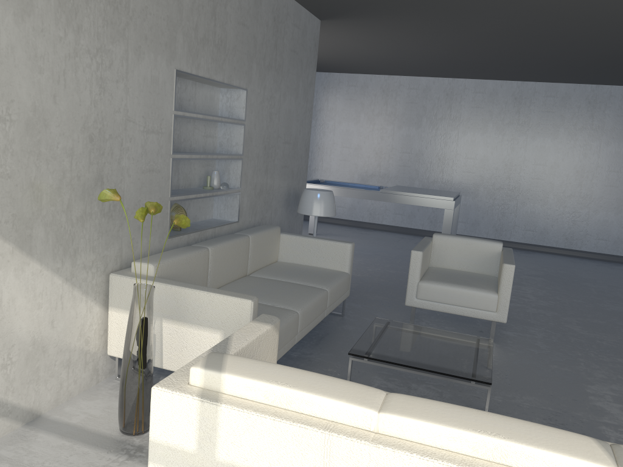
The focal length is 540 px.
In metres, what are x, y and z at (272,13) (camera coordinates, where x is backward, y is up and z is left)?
(-4.17, 1.70, 0.30)

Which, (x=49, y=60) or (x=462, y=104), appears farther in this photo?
(x=462, y=104)

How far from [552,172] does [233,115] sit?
576 centimetres

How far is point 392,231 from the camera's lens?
8.88 meters

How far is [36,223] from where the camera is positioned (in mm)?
2282

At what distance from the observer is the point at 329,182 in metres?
7.68

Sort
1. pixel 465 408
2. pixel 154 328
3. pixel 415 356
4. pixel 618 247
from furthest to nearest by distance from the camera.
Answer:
1. pixel 618 247
2. pixel 415 356
3. pixel 154 328
4. pixel 465 408

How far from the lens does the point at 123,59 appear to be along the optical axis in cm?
265

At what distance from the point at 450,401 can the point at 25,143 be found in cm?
243

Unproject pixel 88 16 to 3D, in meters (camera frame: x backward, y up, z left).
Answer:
(-2.40, 0.96, 0.99)

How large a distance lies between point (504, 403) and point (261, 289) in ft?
5.15

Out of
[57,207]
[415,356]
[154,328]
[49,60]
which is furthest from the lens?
[415,356]

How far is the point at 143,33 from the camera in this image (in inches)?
109

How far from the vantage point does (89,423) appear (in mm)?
2423

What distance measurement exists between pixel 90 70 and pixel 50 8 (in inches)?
12.4

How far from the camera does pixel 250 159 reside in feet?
13.7

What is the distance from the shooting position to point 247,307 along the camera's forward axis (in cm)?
249

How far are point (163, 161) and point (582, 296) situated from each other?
15.1 feet

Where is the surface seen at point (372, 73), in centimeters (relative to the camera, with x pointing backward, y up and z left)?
(-859, 254, -97)

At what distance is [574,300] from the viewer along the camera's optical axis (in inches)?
215

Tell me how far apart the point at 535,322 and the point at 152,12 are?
12.3 feet

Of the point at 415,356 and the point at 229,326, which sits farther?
the point at 415,356
